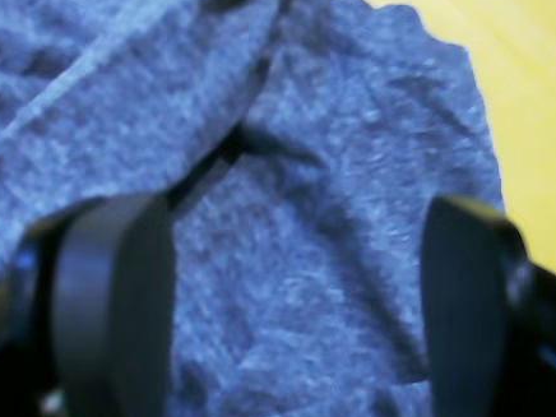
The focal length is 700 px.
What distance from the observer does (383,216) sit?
0.20m

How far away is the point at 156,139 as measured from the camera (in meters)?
0.18

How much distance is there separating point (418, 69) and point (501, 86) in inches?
1.67

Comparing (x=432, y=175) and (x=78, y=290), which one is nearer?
(x=78, y=290)

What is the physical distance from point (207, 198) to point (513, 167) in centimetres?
10.3

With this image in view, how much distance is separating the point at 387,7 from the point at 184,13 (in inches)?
2.76

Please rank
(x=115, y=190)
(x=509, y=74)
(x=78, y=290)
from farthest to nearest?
(x=509, y=74) → (x=115, y=190) → (x=78, y=290)

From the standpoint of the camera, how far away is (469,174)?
211 mm

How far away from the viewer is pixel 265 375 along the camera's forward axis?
0.18 metres

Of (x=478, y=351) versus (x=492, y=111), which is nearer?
(x=478, y=351)

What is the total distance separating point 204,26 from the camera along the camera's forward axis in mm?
185

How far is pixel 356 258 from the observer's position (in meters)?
0.19

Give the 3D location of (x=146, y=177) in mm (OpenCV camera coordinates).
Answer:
(-32, -7, 175)

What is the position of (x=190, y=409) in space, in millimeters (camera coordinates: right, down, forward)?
(-21, 50, 170)

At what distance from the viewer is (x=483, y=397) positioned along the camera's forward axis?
86 mm

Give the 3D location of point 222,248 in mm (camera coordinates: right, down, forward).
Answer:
(-14, 11, 189)

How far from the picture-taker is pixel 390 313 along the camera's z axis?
190 millimetres

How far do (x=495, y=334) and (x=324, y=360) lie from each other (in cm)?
10.6

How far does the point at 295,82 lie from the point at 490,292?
12.7 cm

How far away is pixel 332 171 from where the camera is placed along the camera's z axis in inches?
7.68

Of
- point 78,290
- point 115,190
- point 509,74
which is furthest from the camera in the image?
point 509,74
